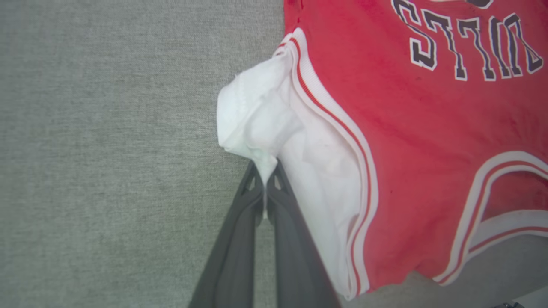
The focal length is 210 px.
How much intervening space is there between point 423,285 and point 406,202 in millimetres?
60

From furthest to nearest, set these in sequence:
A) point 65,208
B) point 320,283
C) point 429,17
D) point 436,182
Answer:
point 429,17
point 436,182
point 65,208
point 320,283

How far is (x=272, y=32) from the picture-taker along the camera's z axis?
145mm

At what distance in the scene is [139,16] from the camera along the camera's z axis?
5.25 inches

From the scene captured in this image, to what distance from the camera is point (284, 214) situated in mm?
71

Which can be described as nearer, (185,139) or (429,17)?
(185,139)

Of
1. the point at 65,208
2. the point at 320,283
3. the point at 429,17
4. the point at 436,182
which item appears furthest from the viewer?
the point at 429,17

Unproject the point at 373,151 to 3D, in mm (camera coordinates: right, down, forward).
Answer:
(63, 2, 131)

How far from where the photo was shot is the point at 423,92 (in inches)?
5.82

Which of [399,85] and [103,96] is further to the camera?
[399,85]

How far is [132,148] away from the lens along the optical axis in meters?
0.118

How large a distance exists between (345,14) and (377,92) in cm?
6.3

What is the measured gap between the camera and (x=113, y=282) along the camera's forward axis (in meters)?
0.108

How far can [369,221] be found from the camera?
122 millimetres

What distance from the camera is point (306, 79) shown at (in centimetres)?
13.2

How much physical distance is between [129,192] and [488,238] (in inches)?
9.64

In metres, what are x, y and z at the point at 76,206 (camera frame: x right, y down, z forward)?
(-0.106, 0.032, 0.109)

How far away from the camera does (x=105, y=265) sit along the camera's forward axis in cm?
10.8

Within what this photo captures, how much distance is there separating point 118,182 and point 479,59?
0.931ft

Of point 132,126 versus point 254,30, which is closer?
point 132,126

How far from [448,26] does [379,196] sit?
0.166 metres

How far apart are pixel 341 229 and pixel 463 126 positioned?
124mm

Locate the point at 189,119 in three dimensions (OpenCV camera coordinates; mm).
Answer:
(-49, -17, 125)
